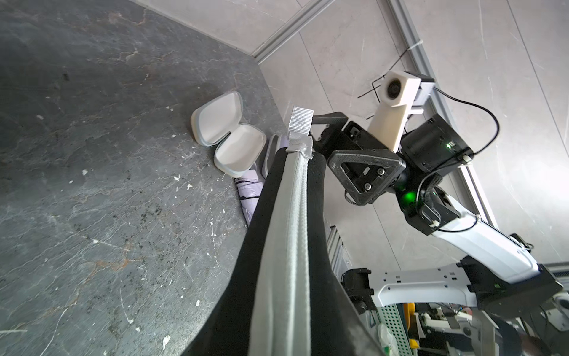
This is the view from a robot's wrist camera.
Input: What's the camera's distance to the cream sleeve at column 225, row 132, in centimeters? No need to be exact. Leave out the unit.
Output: 46
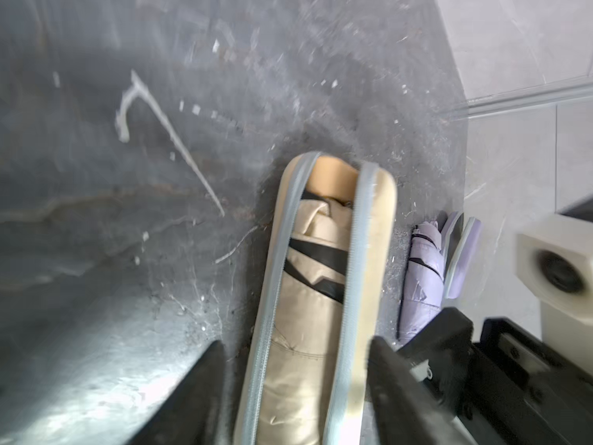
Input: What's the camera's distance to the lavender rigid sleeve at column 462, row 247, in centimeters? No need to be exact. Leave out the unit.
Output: 45
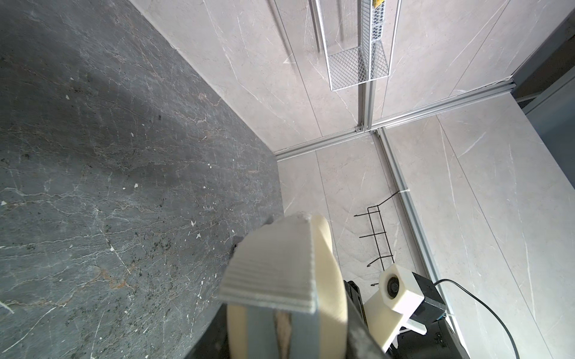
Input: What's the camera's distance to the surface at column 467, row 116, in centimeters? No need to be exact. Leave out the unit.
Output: 78
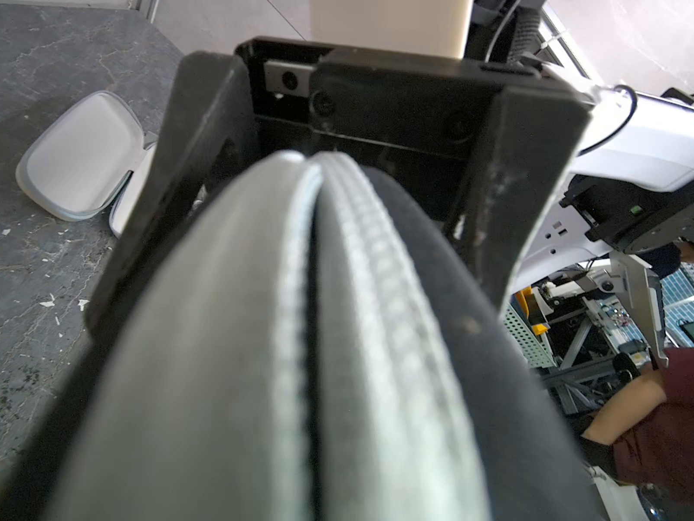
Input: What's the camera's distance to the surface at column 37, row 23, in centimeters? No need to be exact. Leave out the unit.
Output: 37
